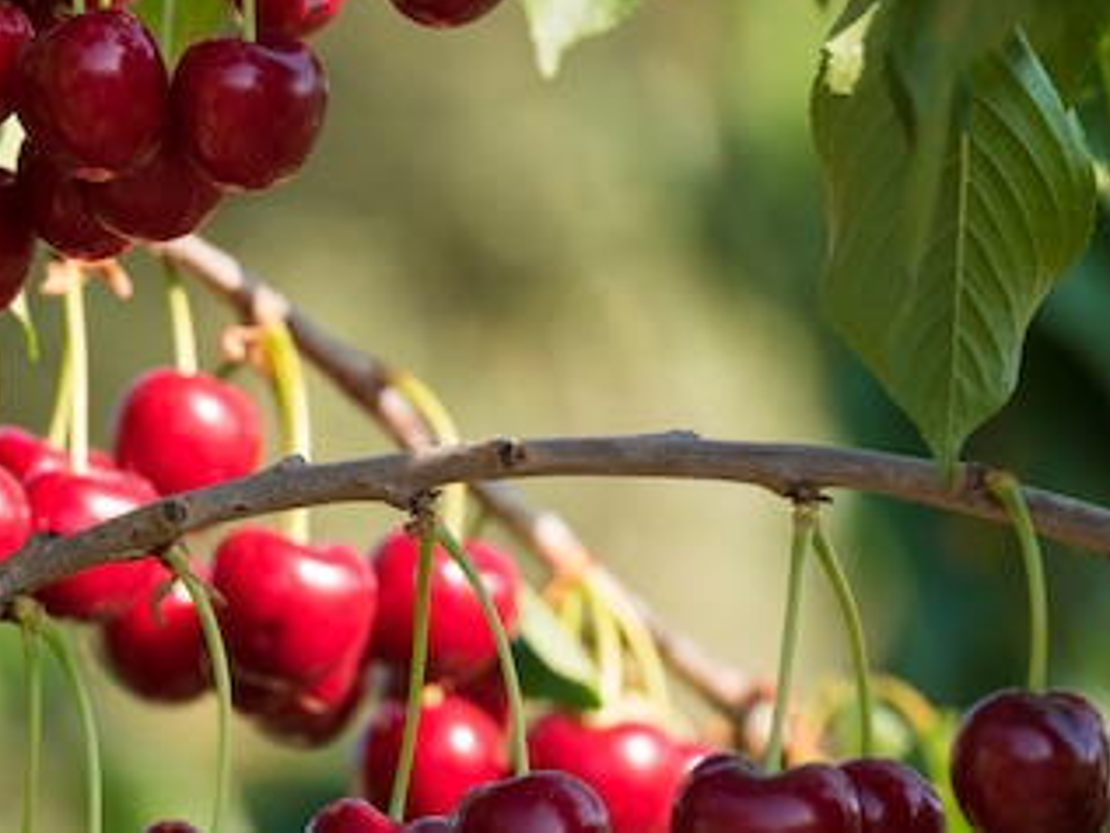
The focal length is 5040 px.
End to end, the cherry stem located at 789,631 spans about 3.8 cm.
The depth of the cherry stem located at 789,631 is 69.3 cm.
